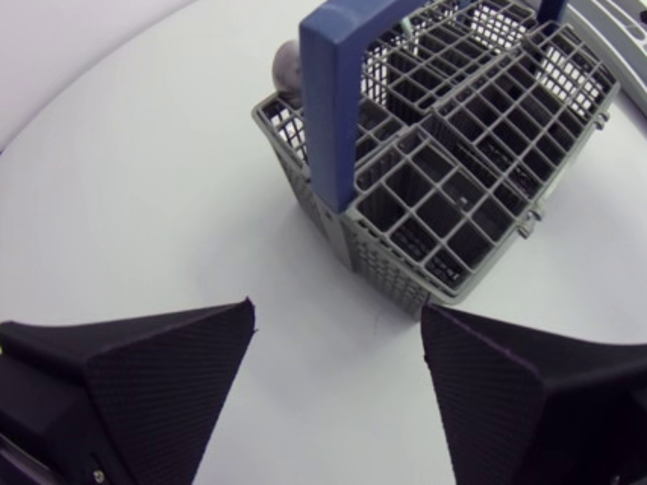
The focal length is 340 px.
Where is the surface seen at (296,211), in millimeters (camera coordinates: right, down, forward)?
(-23, -26, 291)

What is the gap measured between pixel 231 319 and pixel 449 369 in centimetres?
6.1

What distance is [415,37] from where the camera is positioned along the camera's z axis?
187 millimetres

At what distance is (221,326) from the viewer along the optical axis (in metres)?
0.089

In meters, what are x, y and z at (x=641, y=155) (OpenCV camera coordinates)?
(0.365, -0.096, 0.259)

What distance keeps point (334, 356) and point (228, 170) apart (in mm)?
194

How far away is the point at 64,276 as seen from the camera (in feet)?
1.000

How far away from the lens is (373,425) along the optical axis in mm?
227

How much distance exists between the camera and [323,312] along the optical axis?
0.851 feet

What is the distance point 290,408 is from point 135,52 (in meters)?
0.528

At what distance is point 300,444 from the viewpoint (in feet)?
0.750

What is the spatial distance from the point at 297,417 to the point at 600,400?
23.9cm

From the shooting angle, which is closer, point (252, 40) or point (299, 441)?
point (299, 441)

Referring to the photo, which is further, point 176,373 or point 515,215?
point 515,215

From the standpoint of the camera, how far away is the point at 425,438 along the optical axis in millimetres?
218

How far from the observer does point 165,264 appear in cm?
29.1

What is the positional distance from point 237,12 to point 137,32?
0.653 feet

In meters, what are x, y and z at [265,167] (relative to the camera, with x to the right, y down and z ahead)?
(-0.054, -0.069, 0.309)

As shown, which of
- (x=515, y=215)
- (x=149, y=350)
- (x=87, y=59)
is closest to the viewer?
(x=149, y=350)

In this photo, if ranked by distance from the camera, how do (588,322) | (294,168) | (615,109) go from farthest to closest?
(615,109), (588,322), (294,168)

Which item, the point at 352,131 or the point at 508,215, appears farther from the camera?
the point at 508,215

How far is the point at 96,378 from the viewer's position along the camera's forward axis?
43mm
